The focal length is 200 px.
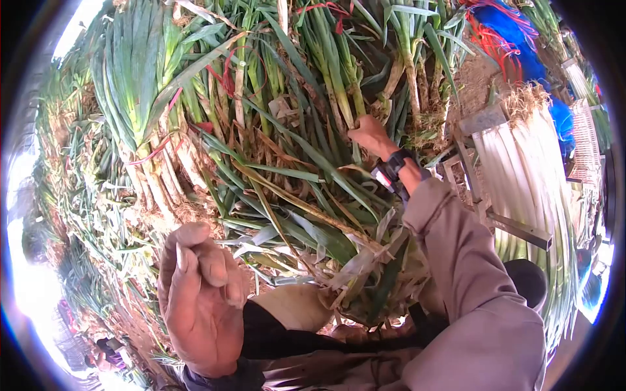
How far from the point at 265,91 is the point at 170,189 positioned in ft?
1.431

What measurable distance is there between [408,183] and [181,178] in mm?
648

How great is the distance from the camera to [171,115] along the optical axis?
1.561 feet

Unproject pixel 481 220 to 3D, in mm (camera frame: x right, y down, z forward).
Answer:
(459, 69, 397)

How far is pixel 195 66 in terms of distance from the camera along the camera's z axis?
0.438 metres

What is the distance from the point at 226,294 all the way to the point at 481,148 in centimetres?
57.8

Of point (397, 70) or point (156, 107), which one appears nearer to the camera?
point (156, 107)

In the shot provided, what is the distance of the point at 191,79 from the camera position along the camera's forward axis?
489 mm

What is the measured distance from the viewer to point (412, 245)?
1.449ft

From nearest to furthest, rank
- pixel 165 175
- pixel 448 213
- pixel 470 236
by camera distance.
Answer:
pixel 470 236 → pixel 448 213 → pixel 165 175

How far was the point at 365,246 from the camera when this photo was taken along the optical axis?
0.432 metres

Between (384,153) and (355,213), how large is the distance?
6.92 inches

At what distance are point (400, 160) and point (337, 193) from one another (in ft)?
0.706

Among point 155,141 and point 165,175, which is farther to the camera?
point 165,175

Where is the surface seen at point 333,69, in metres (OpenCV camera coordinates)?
(0.066, -0.385, 0.528)

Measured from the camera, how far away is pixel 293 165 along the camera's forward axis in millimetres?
563

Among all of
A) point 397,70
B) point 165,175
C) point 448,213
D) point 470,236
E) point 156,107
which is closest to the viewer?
point 470,236

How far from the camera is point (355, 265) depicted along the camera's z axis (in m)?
0.435

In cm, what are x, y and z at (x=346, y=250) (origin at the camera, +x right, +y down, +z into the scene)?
(7.9, 12.9, 44.6)

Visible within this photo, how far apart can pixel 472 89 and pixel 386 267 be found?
785 mm

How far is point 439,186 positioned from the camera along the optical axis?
0.298 meters

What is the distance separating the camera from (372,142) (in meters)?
0.417

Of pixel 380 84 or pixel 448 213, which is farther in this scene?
pixel 380 84
